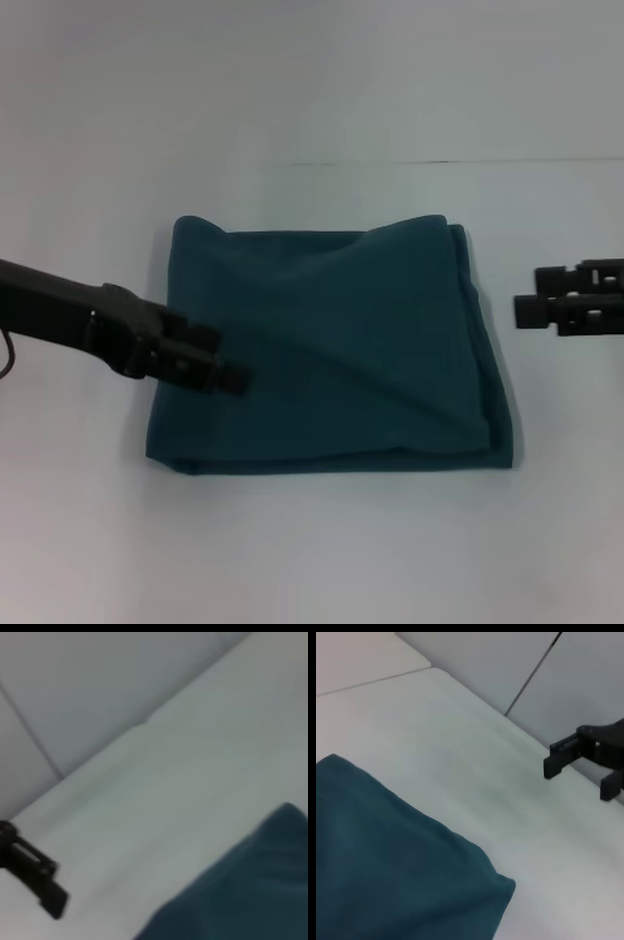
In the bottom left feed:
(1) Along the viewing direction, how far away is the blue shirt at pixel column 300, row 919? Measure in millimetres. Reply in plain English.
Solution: The blue shirt at pixel column 300, row 919 has a depth from the camera of 442 millimetres.
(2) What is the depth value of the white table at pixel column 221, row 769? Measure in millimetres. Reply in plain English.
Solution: The depth at the white table at pixel column 221, row 769 is 688 millimetres.
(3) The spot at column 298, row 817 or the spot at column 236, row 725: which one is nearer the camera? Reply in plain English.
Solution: Of the spot at column 298, row 817 and the spot at column 236, row 725, the one in front from the camera's view is the spot at column 298, row 817.
